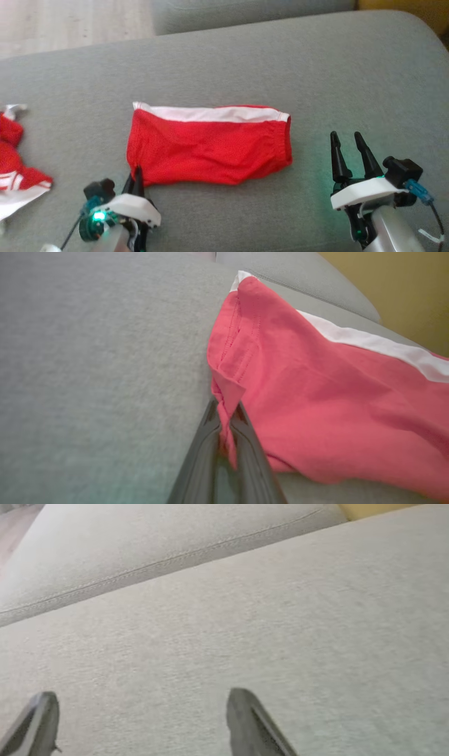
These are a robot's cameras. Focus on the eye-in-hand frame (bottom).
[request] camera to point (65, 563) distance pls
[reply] Estimated at 59.4 centimeters.
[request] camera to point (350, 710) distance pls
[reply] Estimated at 20.9 centimeters.
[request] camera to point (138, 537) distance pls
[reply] Estimated at 60.7 centimeters.
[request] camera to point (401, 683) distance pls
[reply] Estimated at 22.0 centimeters.
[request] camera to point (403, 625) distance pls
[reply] Estimated at 26.0 centimeters.
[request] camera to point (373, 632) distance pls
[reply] Estimated at 25.9 centimeters.
